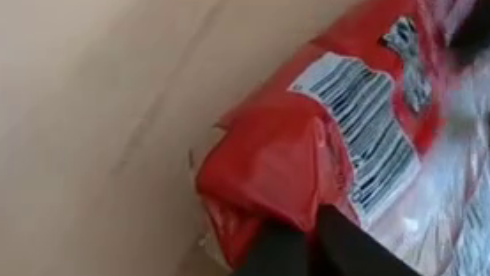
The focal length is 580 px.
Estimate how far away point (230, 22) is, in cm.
13.9
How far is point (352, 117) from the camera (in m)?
0.12
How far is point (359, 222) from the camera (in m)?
0.12
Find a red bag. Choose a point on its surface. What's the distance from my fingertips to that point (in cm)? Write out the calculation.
Where the fingertips would meet: pixel (314, 226), depth ≈ 10.9 cm
Red bag: pixel (329, 133), depth ≈ 11.4 cm
Ahead = object depth - fingertip depth = 11.4 - 10.9 = 0.5 cm
Right of the fingertips ≈ 0.4 cm
Down from the fingertips ≈ -1.7 cm
Distance = sqrt(ahead^2 + right^2 + down^2) = sqrt(0.5^2 + 0.4^2 + (-1.7)^2) = 1.8 cm
